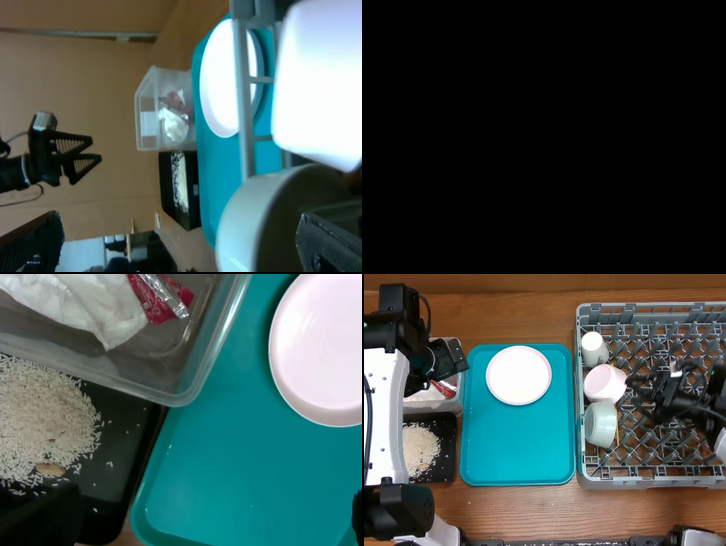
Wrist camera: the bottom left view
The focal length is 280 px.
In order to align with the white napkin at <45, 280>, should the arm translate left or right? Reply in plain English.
The lateral correction needed for the white napkin at <45, 280> is to the left.
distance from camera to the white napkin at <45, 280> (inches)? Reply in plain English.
The estimated depth of the white napkin at <45, 280> from the camera is 9.2 inches.
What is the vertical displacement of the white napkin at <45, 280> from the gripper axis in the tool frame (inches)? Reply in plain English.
Looking through the wrist camera, the vertical separation between the gripper's forward line and the white napkin at <45, 280> is 2.3 inches up.
